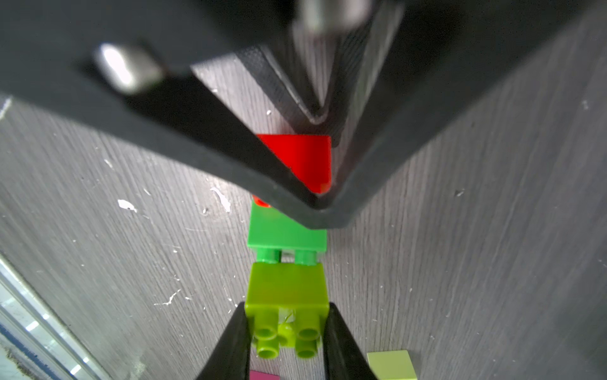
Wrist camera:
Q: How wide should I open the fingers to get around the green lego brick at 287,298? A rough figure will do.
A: approx. 31 mm
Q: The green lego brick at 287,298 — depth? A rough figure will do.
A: approx. 81 mm
